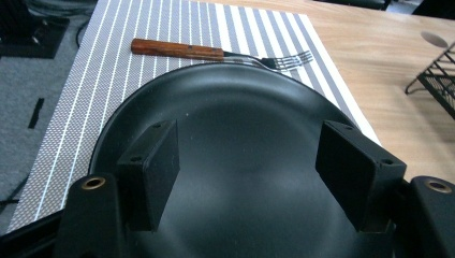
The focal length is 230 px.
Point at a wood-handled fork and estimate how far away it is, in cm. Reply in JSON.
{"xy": [144, 46], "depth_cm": 24.3}
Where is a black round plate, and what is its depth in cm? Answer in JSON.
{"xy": [253, 206], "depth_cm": 16.7}
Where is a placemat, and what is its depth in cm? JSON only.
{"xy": [247, 30], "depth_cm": 31.4}
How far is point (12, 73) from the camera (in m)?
0.947
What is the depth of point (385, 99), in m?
0.284
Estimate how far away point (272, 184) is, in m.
0.180
